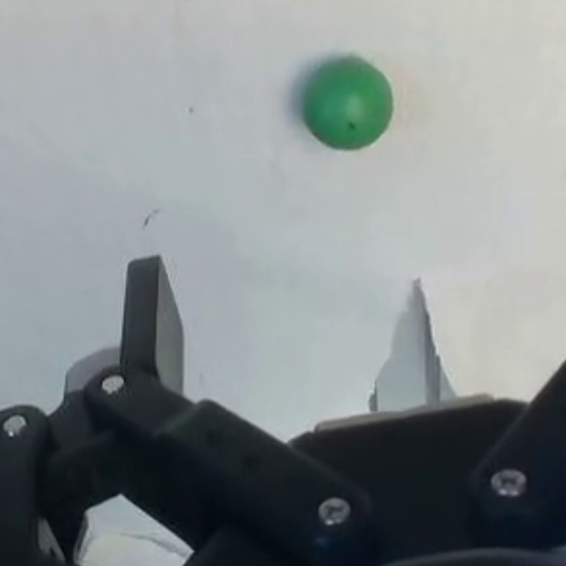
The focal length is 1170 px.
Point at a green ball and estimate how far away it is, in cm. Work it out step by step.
Position in the image: (348, 95)
Edges: (347, 56), (347, 149)
Apparent size = 149 − 56 = 93 px
True size ≈ 4.3 cm
Distance from the camera = focal length × true size / apparent size = 1170 × 4.3 / 93 = 54.1 cm
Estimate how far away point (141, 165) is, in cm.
63.3
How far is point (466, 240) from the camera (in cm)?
65.3
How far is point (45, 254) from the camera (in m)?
0.680
